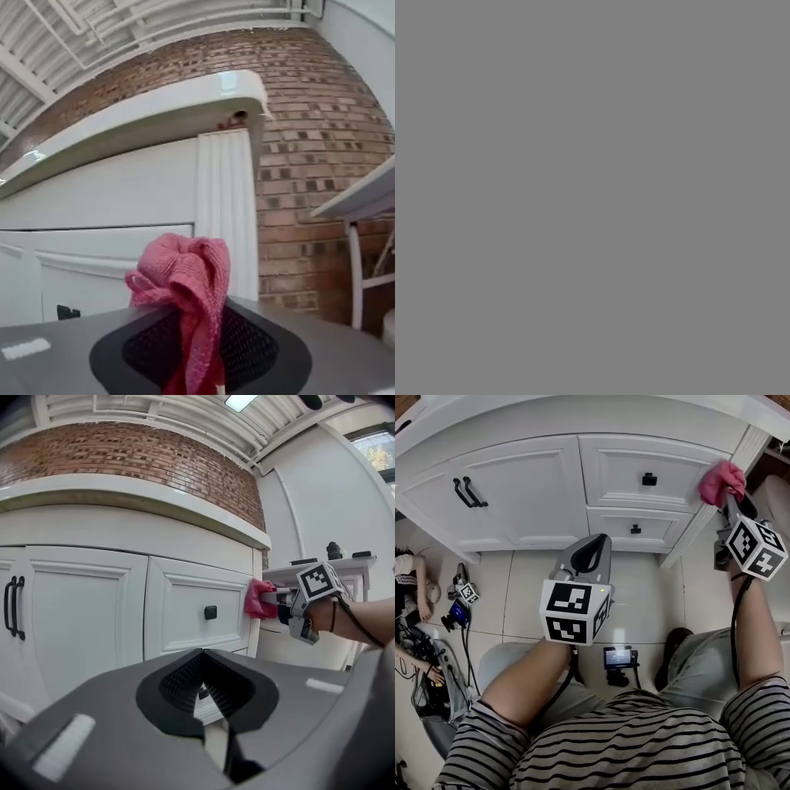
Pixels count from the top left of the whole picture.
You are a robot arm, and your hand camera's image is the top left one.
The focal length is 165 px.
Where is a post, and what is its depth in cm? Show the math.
Position in the image: (226, 214)
Opposite edges: (196, 215), (254, 213)
Size in the image = sqrt((254 - 196)**2 + (215 - 213)**2) = 58 px
Actual size ~ 4.9 cm
Depth = focal length * actual size / size in the image = 165 * 4.9 / 58 = 13.9 cm
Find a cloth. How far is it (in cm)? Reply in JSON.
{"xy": [184, 284], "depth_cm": 8.6}
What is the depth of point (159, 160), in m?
0.168
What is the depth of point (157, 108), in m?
0.140
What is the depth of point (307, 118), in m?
0.653
